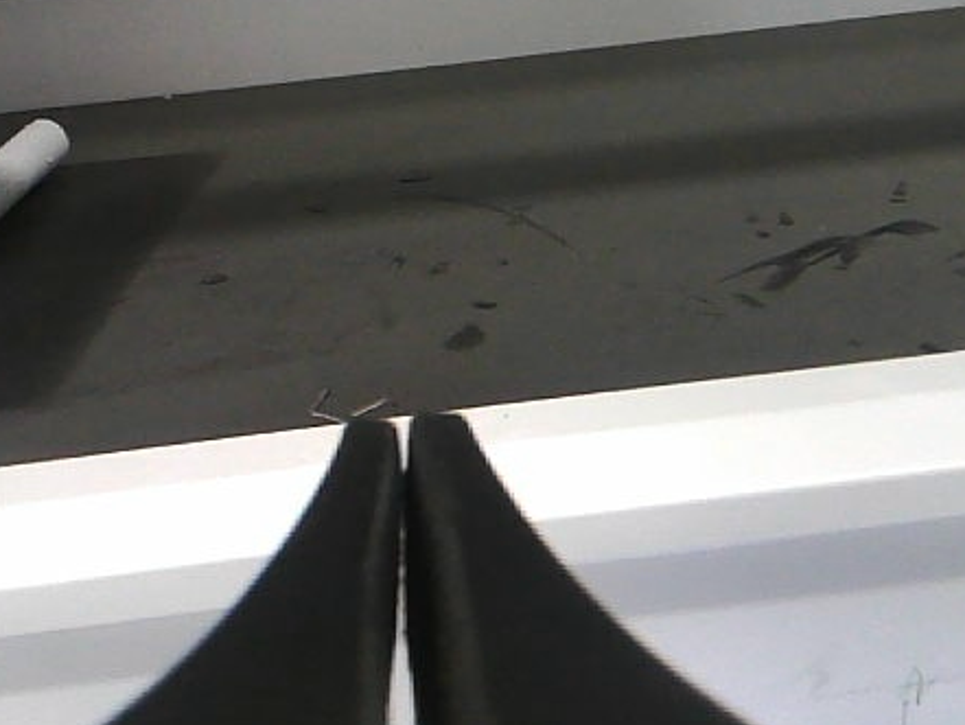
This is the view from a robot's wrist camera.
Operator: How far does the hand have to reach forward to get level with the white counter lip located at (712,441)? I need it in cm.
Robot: 21.0
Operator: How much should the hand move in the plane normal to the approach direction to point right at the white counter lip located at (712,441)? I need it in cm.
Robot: 10.8 right, 13.5 down
